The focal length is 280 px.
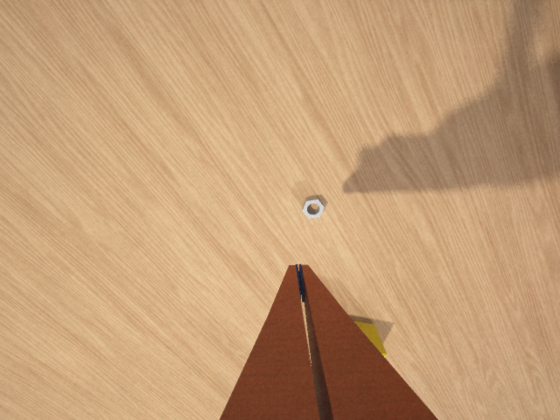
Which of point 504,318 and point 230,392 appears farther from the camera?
point 230,392

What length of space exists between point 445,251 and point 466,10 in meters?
0.190

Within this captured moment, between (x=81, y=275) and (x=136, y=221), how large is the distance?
0.280ft

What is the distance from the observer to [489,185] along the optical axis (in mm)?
236

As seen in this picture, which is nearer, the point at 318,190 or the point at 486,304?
the point at 318,190

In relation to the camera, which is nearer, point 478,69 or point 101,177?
point 478,69

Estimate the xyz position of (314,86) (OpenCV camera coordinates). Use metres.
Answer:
(0.025, -0.090, 0.204)

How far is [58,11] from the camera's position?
184mm

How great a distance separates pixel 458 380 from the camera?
334mm

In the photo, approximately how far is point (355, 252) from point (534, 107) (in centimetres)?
17.5

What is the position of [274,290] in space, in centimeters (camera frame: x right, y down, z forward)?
(-0.6, 8.0, 27.8)

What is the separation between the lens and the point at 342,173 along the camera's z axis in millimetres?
230

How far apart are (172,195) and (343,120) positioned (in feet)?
0.496

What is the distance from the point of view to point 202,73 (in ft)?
0.656

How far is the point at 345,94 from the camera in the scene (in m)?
0.206

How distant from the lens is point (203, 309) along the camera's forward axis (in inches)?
11.29

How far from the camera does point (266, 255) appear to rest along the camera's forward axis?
0.857 ft
